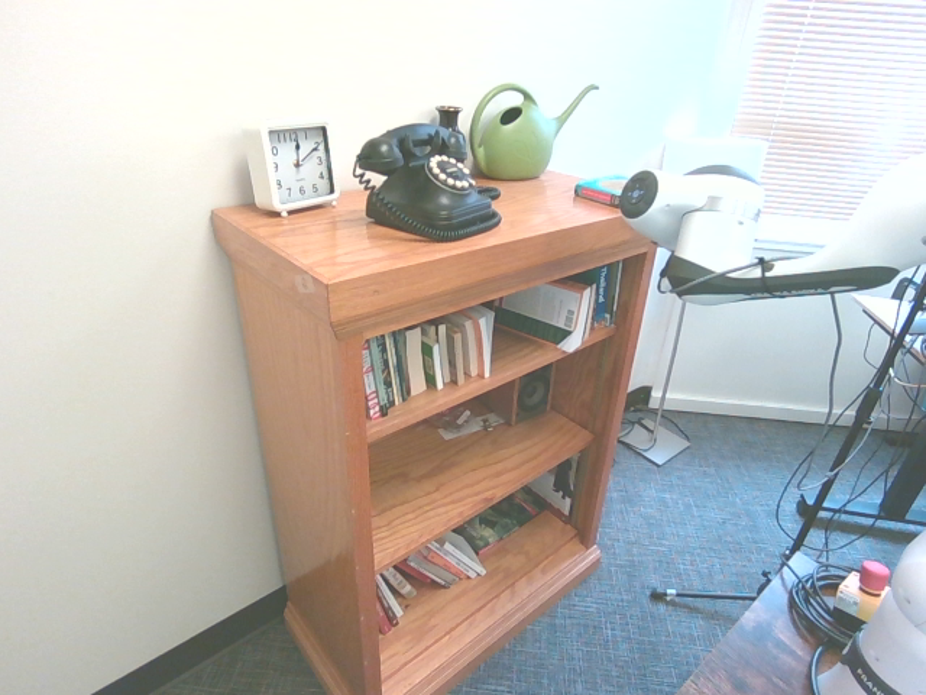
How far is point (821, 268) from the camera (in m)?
0.65
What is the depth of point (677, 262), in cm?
76.8
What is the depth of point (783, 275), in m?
0.68
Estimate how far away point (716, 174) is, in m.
0.75
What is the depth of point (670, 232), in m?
0.82
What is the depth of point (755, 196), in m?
0.74
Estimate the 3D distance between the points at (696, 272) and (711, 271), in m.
0.02
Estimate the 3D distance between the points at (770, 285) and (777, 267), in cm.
2.3
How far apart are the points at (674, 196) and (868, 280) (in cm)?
24.5
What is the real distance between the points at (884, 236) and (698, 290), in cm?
20.4
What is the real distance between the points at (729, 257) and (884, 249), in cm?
16.7
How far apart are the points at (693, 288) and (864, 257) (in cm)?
18.7
